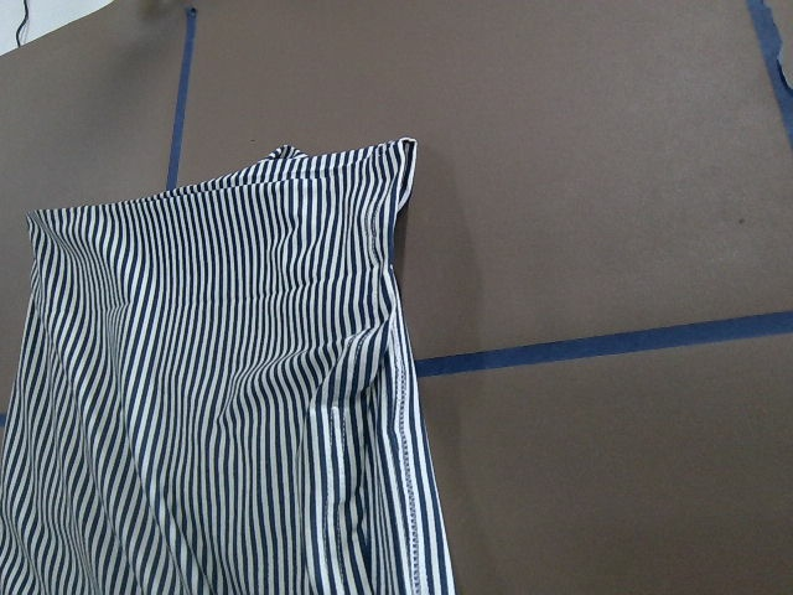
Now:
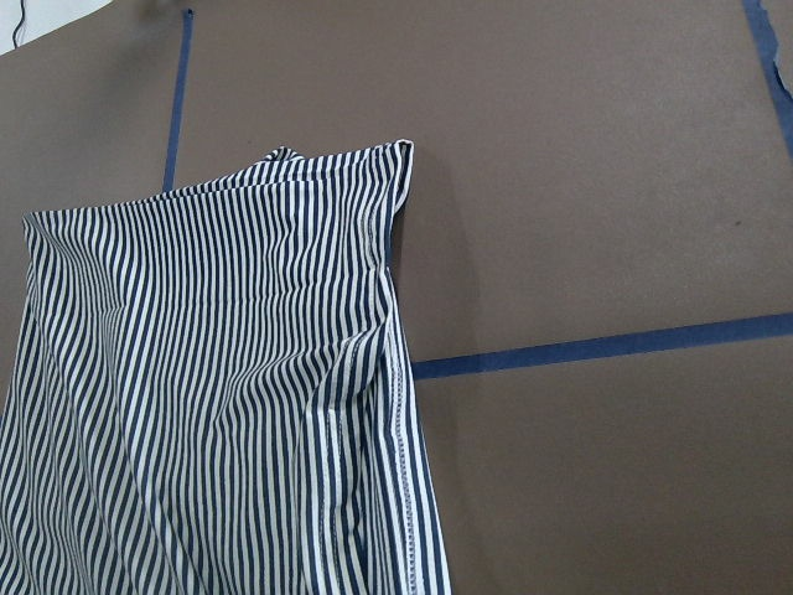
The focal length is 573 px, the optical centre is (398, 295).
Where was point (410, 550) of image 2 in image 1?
[414, 547]
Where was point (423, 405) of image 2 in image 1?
[426, 403]
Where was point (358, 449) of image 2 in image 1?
[362, 446]
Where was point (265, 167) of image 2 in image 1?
[269, 166]
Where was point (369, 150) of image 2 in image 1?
[373, 148]
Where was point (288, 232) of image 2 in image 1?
[291, 230]
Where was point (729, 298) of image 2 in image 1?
[732, 296]
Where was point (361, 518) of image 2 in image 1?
[364, 515]
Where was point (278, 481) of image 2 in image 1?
[281, 478]
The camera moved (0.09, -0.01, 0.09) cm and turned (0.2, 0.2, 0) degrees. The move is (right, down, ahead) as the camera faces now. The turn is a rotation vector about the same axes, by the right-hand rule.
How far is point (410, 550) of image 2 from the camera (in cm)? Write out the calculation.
In image 1: (414, 547)
Lens distortion: small
Corrected for the turn = (414, 547) rotated by (-0.2, -0.2, 0) degrees = (412, 549)
Parallax in x = 412 − 410 = 2 px, too small to triangulate
Depth by eye ≈ 26.4 cm
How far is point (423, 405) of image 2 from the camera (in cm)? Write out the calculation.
In image 1: (426, 403)
Lens distortion: small
Corrected for the turn = (426, 403) rotated by (-0.2, -0.2, 0) degrees = (424, 405)
Parallax in x = 424 − 423 = 1 px, too small to triangulate
Depth by eye ≈ 31.1 cm
